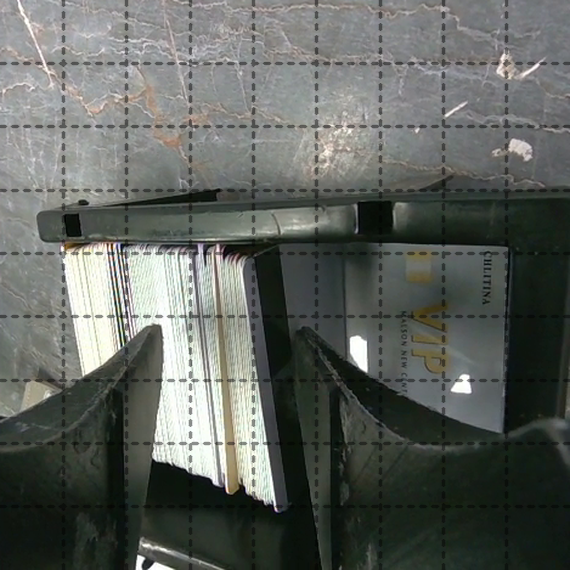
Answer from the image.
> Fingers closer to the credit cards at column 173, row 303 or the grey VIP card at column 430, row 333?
The credit cards sits closer.
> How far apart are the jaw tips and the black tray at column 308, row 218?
approx 5.6cm
